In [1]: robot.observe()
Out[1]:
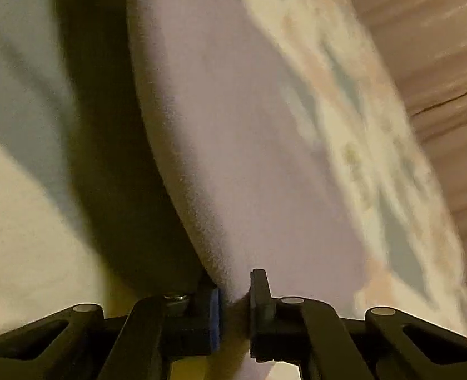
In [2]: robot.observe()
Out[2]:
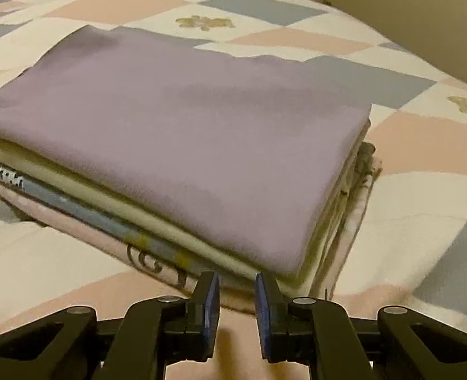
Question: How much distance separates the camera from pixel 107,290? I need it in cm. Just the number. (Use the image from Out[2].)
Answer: 20.6

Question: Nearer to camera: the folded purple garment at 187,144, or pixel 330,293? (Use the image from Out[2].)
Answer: pixel 330,293

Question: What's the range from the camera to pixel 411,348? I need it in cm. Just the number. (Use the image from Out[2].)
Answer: 7.0

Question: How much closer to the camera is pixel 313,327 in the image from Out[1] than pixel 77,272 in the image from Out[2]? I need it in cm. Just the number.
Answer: 13.0

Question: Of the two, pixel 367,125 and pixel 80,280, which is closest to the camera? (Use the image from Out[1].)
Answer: pixel 80,280

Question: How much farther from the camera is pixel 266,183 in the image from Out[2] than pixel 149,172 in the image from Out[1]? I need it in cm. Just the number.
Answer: 7.8

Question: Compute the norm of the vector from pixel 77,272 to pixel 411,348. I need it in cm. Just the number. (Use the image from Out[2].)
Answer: 18.9

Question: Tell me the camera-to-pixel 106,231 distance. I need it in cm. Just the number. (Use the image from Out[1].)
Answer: 13.8

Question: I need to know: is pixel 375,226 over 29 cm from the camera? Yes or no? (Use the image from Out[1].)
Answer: yes

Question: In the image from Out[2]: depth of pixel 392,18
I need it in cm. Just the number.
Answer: 178.5

